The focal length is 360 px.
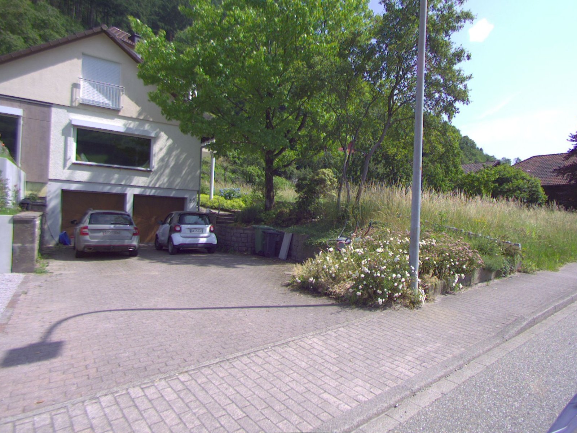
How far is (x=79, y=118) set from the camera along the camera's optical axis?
48.9ft

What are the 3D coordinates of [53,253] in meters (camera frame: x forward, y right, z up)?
(12.04, -7.65, -1.15)

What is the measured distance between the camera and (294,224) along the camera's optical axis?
1393 centimetres

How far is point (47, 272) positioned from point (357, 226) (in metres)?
7.39

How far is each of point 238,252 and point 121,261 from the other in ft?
14.2

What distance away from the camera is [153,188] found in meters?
16.5

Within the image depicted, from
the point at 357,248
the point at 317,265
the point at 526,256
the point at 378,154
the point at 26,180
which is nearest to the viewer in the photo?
the point at 317,265

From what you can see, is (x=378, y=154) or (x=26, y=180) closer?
(x=26, y=180)

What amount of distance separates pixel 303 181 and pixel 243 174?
1216 inches

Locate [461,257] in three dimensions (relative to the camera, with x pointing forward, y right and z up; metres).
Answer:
(6.37, 3.15, -0.72)

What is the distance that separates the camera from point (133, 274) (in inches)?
323

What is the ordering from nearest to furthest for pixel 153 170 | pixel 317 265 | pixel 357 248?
pixel 317 265, pixel 357 248, pixel 153 170

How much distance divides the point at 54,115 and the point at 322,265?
43.9ft

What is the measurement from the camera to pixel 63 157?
14.7m

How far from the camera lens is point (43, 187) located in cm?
1436

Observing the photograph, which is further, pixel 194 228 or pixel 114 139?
pixel 114 139

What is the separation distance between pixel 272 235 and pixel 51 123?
981 centimetres

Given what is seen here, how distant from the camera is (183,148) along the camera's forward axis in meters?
17.1

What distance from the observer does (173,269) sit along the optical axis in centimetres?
917

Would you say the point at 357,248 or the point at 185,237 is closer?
the point at 357,248

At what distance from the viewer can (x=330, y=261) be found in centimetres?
686

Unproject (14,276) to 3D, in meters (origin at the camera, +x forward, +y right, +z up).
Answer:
(7.68, -5.64, -1.20)

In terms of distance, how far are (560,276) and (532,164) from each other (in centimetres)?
4767
